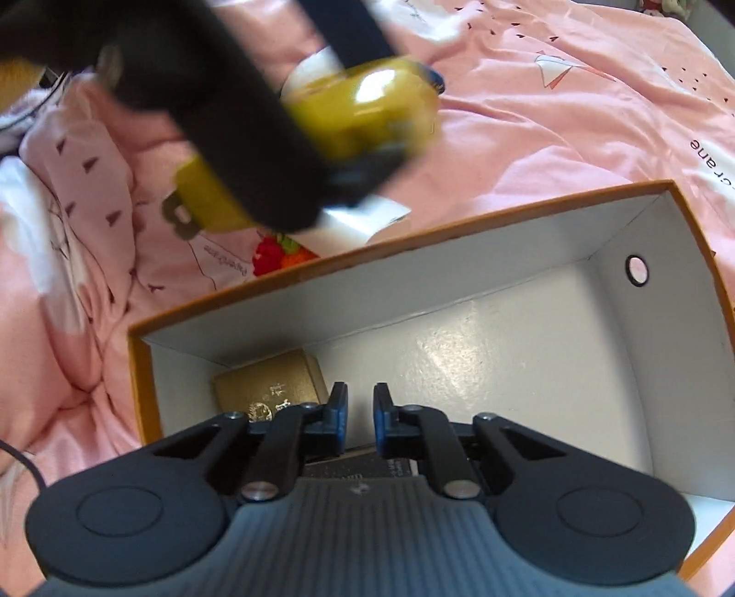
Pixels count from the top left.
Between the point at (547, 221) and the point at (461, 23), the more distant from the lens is the point at (461, 23).
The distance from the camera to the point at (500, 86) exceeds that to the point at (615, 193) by 164 mm.
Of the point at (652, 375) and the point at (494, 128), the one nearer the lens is the point at (652, 375).
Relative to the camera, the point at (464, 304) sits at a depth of 234 mm.
